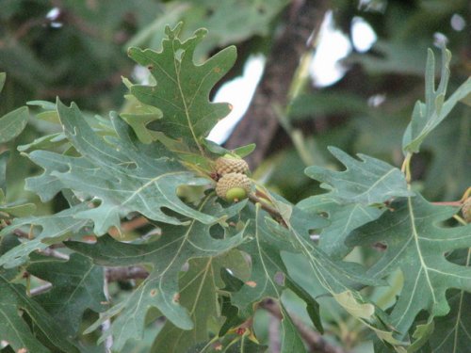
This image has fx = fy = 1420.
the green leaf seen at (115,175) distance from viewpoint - 659 mm
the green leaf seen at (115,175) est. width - 53 mm
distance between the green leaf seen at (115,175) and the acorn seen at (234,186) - 62 mm
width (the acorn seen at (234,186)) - 17 mm
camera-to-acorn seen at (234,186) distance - 687 mm
